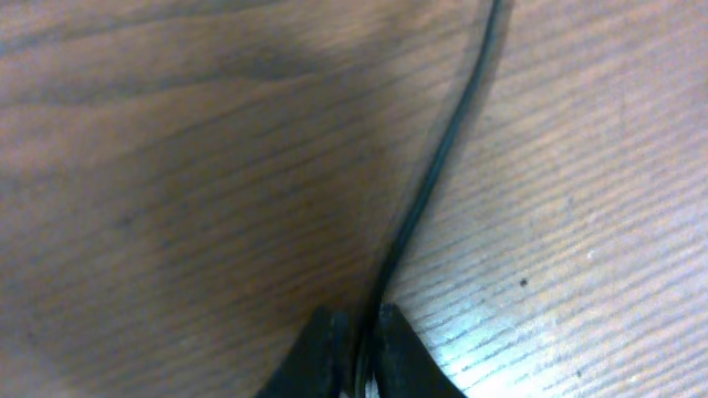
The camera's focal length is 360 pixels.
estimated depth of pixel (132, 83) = 0.091 m
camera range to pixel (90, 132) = 0.090 m
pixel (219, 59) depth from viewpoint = 0.093 m
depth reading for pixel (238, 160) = 0.094 m
